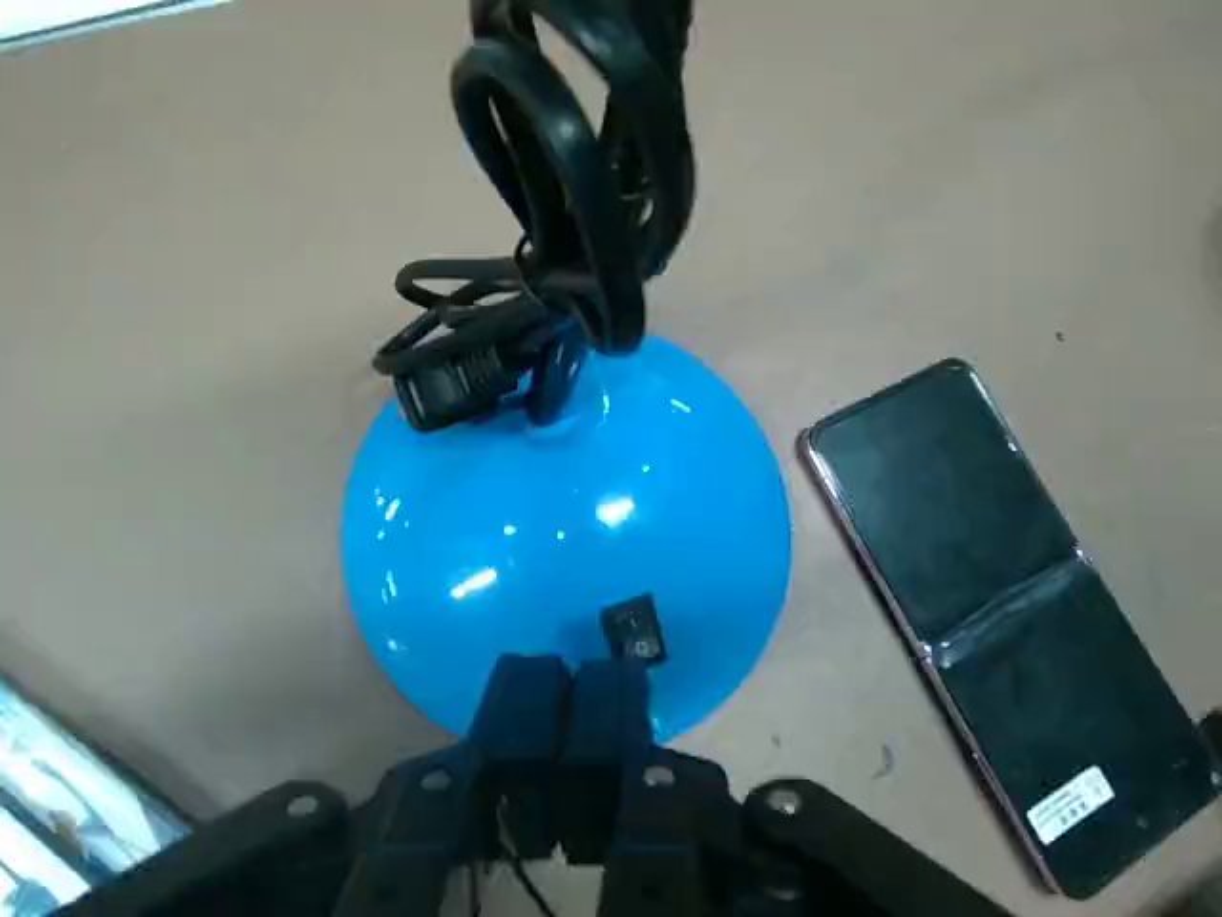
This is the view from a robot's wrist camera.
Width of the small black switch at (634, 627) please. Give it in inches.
Best guess: 0.6 inches.
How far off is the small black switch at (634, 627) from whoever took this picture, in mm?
Depth: 197 millimetres.
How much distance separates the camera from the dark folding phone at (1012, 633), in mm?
Approximately 244 millimetres.
